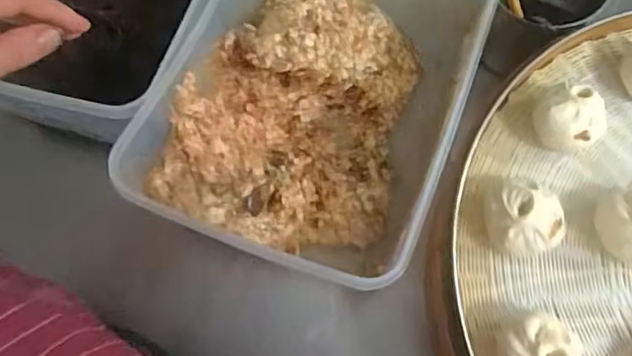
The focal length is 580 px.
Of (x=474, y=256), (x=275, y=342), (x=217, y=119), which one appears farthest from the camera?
(x=275, y=342)

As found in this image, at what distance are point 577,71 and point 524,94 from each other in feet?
0.184

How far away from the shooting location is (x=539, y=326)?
0.407 m

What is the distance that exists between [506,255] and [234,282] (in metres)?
0.336

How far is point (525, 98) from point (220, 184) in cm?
28.4

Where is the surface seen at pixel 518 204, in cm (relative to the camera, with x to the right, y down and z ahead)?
(15.7, 2.1, 43.8)

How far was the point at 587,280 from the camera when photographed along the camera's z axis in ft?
1.495

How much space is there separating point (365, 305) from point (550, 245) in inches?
9.82

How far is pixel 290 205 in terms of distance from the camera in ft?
1.635

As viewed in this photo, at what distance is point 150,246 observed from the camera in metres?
0.712

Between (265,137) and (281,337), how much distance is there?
0.221m

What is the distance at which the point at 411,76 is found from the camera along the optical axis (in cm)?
59.2

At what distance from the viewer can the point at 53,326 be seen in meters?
0.274

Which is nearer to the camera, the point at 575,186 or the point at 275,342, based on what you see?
the point at 575,186

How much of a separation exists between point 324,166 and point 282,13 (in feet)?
0.496

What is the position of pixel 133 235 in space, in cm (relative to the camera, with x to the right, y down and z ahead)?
(-21.3, 6.7, 70.8)

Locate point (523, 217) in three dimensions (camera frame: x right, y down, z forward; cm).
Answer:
(15.7, 3.0, 42.8)

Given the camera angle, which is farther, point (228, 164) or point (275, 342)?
point (275, 342)

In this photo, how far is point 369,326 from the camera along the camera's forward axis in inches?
24.51

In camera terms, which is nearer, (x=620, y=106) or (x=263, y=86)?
(x=620, y=106)

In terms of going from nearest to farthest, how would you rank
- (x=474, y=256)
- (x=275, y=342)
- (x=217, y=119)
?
(x=474, y=256)
(x=217, y=119)
(x=275, y=342)

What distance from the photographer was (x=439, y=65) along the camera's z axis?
634mm

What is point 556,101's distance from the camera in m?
0.466
